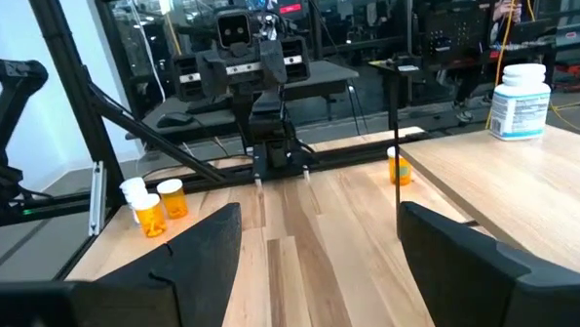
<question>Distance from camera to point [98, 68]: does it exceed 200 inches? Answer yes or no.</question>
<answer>no</answer>
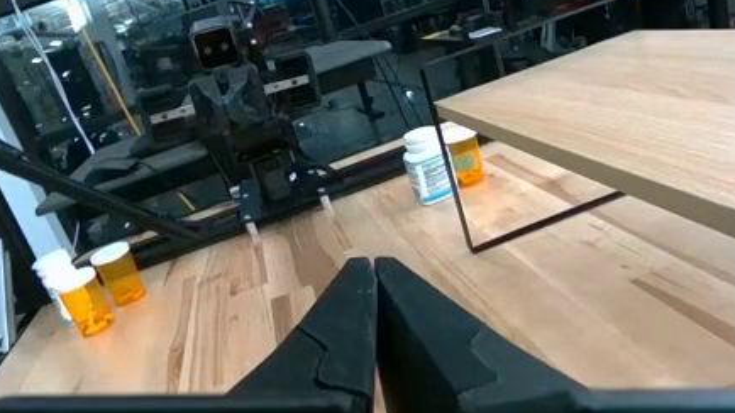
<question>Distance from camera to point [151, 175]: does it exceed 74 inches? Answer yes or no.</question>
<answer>no</answer>
